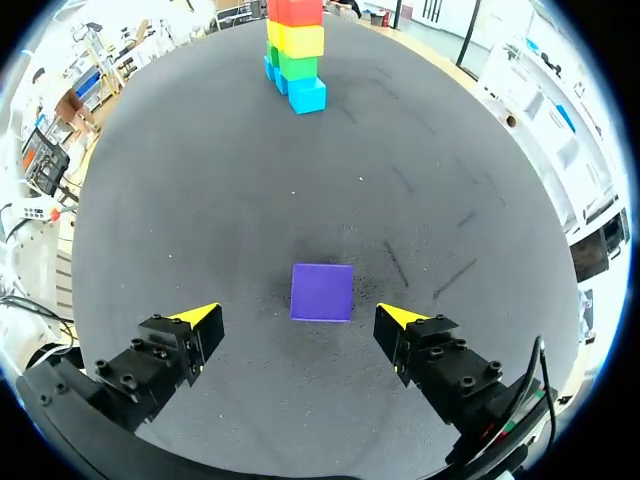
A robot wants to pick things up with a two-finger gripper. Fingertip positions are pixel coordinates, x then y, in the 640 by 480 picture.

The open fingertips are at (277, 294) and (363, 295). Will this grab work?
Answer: Yes

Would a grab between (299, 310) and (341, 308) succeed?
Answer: No

